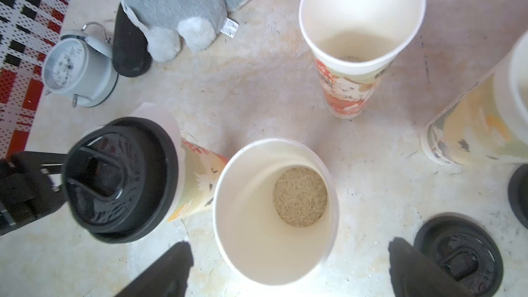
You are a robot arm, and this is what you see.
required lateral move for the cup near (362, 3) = right
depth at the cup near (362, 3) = 7.5 in
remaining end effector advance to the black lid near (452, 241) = 4.1 in
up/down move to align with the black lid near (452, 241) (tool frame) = 4.6 in down
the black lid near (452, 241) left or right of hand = right
